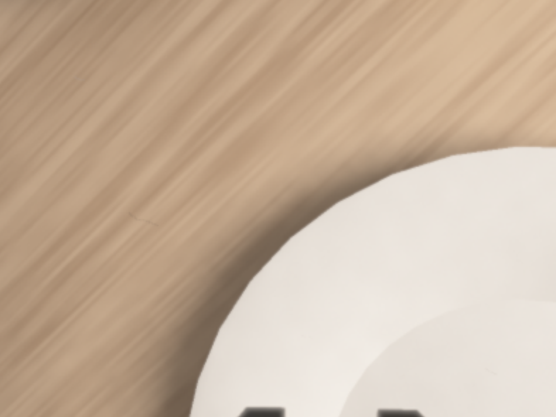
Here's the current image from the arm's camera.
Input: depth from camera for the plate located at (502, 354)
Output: roughly 205 mm
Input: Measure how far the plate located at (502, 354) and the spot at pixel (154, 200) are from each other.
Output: roughly 120 mm
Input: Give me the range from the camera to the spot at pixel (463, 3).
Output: roughly 216 mm
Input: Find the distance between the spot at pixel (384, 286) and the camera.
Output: roughly 207 mm
